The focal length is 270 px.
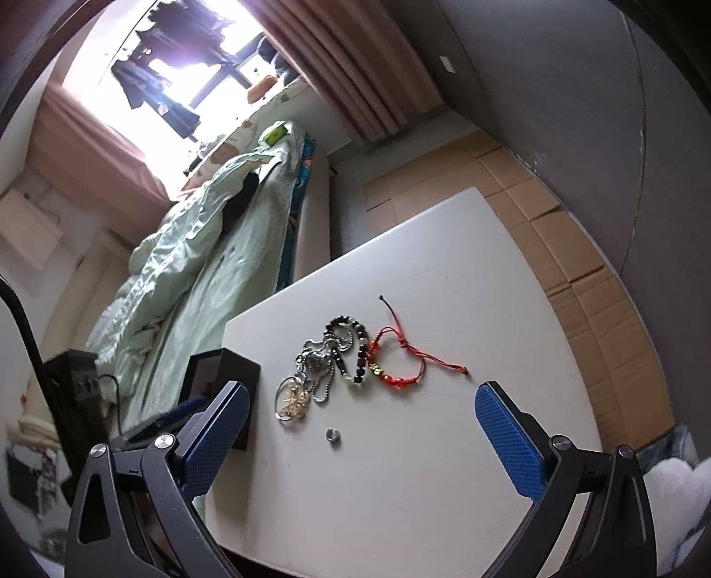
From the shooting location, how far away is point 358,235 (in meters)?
1.112

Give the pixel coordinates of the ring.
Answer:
(332, 435)

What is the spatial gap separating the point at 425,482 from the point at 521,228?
2.522 feet

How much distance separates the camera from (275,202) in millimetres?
776

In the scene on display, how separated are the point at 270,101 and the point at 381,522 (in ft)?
6.003

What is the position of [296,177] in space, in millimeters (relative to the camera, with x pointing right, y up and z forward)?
(-245, 506, 973)

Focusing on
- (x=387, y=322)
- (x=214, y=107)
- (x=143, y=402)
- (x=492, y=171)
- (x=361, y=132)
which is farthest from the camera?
(x=214, y=107)

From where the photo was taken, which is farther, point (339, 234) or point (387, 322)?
point (339, 234)

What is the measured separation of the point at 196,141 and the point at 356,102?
6.373 ft

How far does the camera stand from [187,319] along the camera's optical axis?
1.957 feet

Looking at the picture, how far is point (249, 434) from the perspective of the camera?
11.18 inches

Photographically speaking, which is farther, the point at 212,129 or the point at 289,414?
the point at 212,129

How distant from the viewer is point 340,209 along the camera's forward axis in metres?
1.311

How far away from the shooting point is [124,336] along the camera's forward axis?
0.772 m

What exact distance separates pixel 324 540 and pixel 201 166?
2.077 metres

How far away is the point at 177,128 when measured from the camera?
1.469 metres

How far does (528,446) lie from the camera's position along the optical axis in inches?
2.50

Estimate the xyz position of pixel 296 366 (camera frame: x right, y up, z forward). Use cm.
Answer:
(-7.0, -6.6, 29.6)
